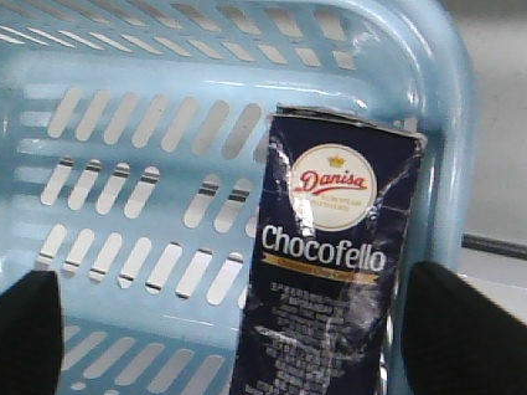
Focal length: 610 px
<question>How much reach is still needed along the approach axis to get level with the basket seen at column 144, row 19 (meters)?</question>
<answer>0.135</answer>
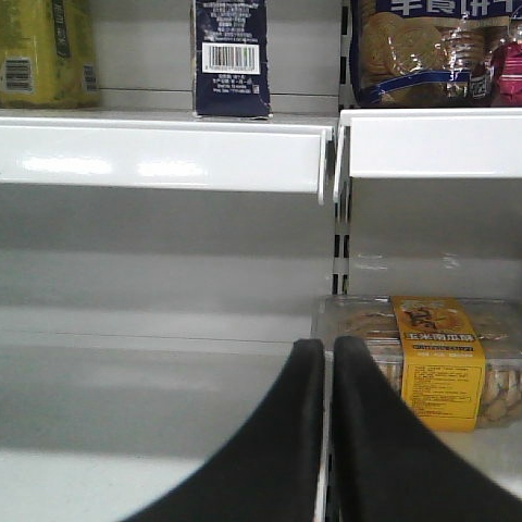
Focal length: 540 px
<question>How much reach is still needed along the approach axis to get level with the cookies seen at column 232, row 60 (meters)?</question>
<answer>0.212</answer>
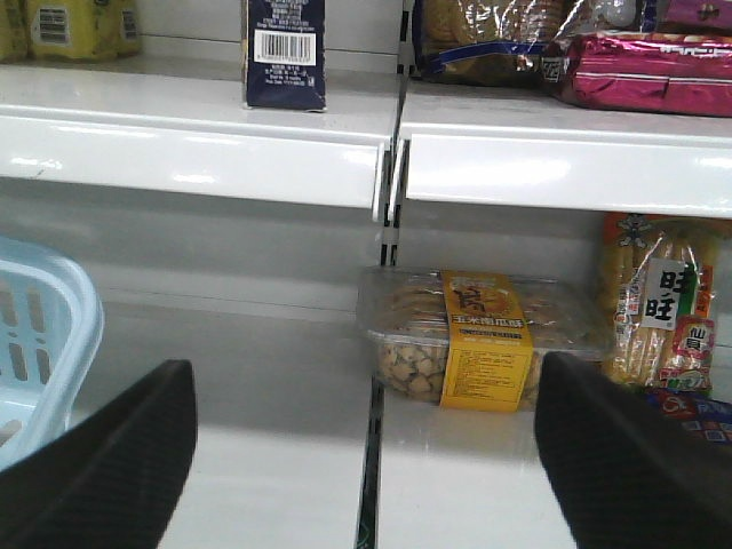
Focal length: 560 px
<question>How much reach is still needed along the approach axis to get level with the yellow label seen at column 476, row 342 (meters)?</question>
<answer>0.334</answer>
